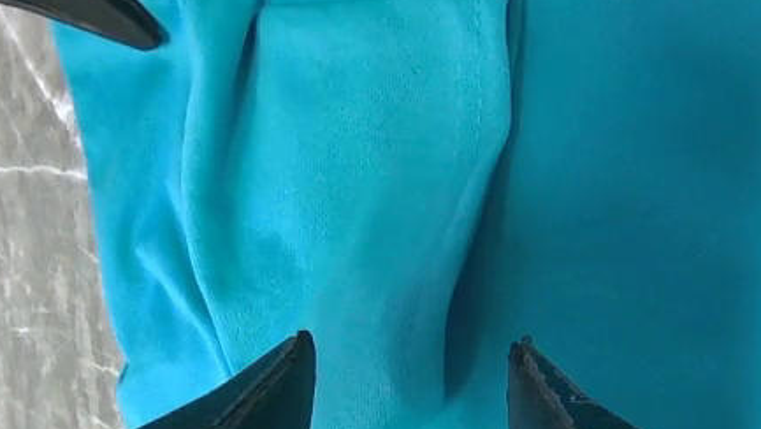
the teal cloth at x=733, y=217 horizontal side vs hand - right
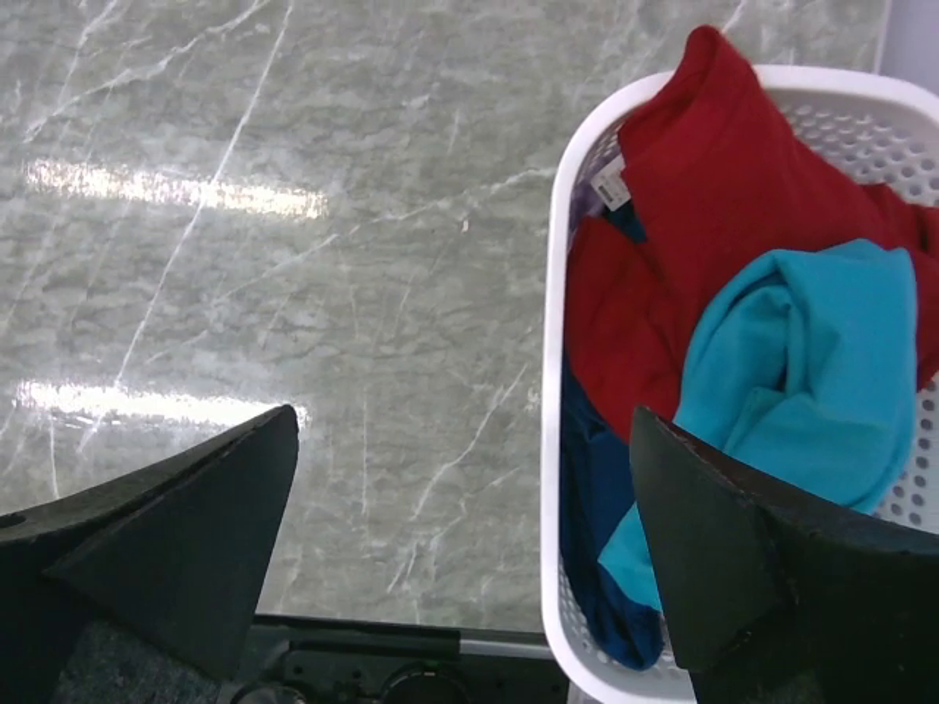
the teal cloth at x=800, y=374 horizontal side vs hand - right
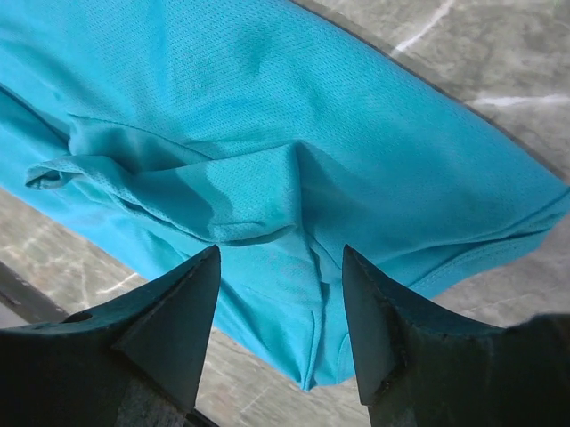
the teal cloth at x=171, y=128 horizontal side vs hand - left
